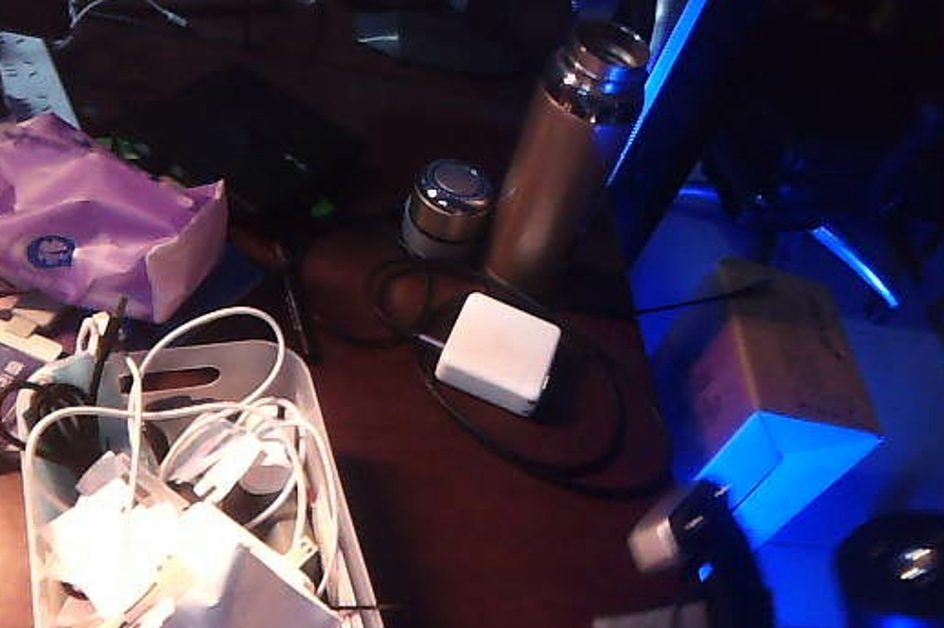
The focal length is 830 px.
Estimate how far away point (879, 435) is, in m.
0.670
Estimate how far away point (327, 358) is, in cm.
60.4
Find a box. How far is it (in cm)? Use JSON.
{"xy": [764, 391], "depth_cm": 66.4}
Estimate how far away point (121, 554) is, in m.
0.401
